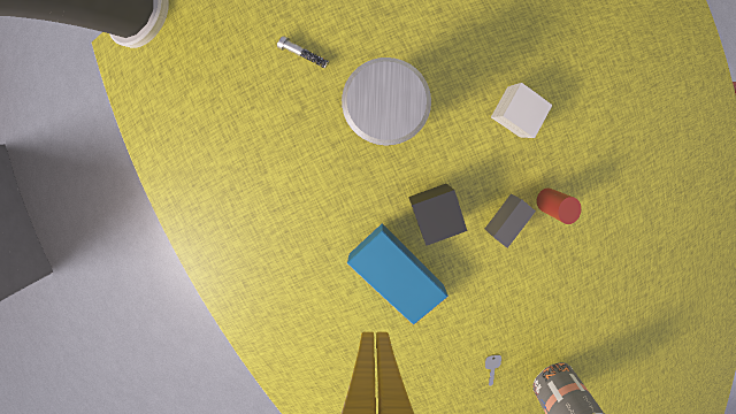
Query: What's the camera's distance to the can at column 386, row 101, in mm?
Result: Maybe 250 mm.
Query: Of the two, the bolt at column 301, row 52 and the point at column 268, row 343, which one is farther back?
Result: My answer is the point at column 268, row 343.
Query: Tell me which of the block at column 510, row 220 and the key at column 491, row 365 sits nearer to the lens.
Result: the block
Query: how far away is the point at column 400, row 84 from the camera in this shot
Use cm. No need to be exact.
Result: Roughly 25 cm.
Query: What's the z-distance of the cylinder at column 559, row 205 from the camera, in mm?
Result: Depth: 329 mm.
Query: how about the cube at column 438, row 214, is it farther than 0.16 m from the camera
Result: yes
